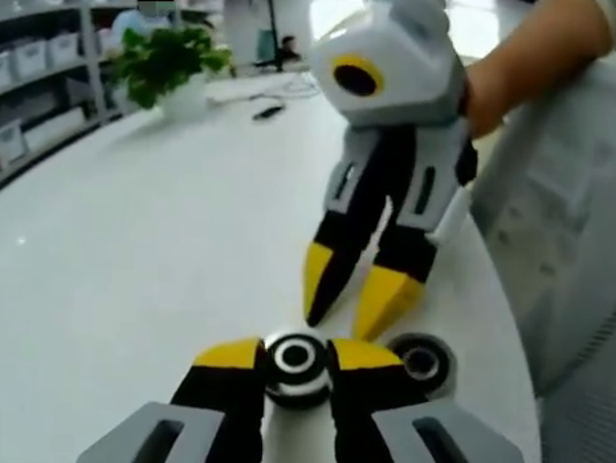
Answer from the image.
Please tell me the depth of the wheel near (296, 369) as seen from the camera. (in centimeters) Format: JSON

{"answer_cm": 12.3}

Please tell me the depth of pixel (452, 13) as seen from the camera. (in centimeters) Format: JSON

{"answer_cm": 338.8}

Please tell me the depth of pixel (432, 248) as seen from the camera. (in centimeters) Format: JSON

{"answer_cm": 12.8}

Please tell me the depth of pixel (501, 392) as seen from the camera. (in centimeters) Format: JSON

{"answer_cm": 11.1}

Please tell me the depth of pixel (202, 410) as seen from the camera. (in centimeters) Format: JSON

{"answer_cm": 6.4}

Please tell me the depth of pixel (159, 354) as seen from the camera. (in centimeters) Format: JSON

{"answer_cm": 14.8}

